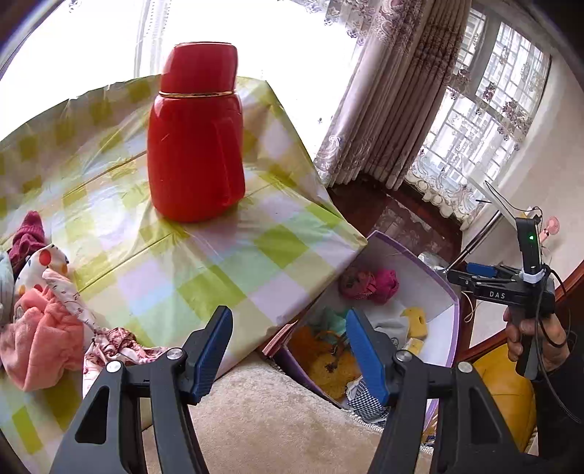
Of the green checked cloth @ (219, 255) and the red thermos @ (197, 135), nearest the camera position is the red thermos.
Between the red thermos @ (197, 135) and the beige cushion @ (256, 419), the distance is 10.4 inches.
Looking through the camera, the spot at (339, 205) is about 59.8 inches away.
The spot at (469, 265) lies at roughly 10.1 inches from the camera.
